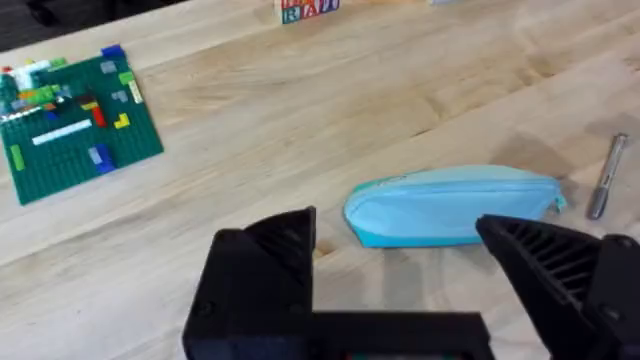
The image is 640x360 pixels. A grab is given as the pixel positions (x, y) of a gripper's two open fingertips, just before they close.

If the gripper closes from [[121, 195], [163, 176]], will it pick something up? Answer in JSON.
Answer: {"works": false, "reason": "misses"}

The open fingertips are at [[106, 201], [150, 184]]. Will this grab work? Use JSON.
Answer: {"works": false, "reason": "misses"}

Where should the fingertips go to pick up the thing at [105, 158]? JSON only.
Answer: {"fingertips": [[84, 162], [120, 152]]}

